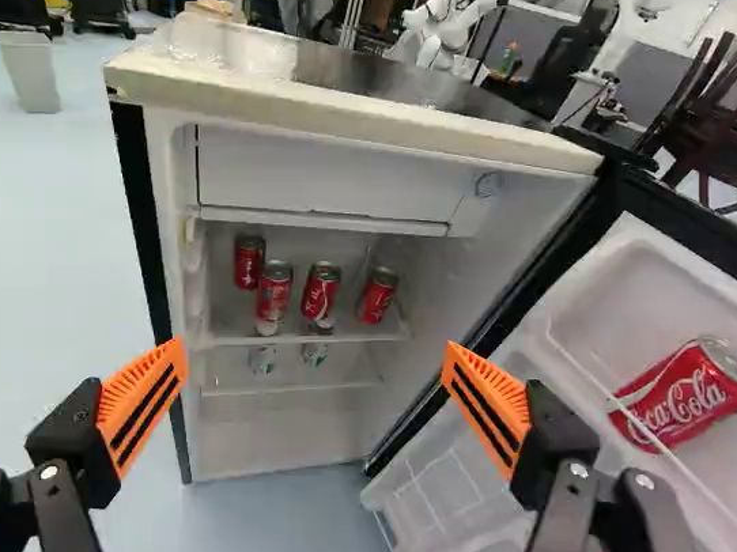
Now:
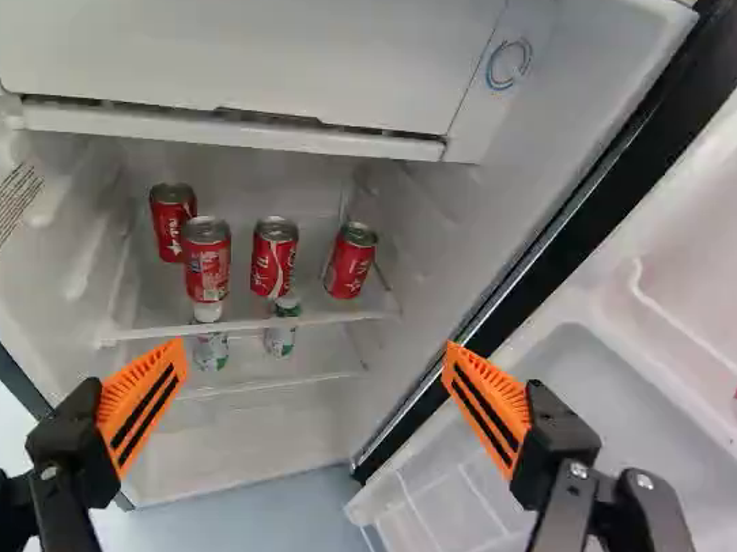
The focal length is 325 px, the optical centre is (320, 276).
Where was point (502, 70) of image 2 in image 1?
[485, 187]
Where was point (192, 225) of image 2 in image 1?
[268, 266]
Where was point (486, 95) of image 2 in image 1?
[475, 200]
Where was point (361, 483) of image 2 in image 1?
[372, 477]
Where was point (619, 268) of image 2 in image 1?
[541, 322]
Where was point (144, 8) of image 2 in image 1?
[284, 167]
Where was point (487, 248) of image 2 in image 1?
[476, 296]
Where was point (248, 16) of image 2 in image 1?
[337, 169]
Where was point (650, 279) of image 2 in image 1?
[563, 328]
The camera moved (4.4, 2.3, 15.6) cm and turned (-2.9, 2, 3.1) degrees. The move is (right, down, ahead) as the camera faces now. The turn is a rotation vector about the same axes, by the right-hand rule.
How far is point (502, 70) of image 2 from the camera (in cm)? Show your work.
In image 1: (485, 187)
Lens distortion: small
Corrected for the turn = (485, 187) rotated by (2.9, -2, -3.1) degrees = (468, 162)
Disparity in y = 162 − 70 = 92 px
Pixels from centre = 162 − 276 = -114 px
Depth = (focal length × move down − pixels from centre × move ahead) ÷ disparity = (325 × 2.3 − (-114) × 15.6) ÷ 92 = (747.5 − (-1778.4)) ÷ 92 = 2525.9 ÷ 92 = 27.5 cm
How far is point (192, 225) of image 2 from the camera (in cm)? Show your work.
In image 1: (268, 266)
Lens distortion: small
Corrected for the turn = (268, 266) rotated by (2.9, -2, -3.1) degrees = (255, 253)
Disparity in x = 255 − 192 = 63 px
Pixels from centre = 255 − 320 = -65 px
Depth = (focal length × move right − pixels from centre × move ahead) ÷ disparity = (325 × 4.4 − (-65) × 15.6) ÷ 63 = (1430 − (-1014)) ÷ 63 = 2444 ÷ 63 = 38.8 cm
